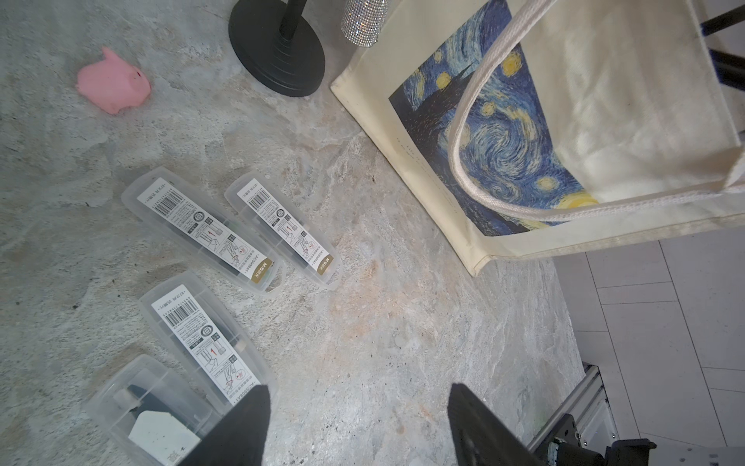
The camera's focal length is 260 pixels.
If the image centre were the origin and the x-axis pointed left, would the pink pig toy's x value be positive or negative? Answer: positive
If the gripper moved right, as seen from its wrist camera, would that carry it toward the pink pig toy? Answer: no
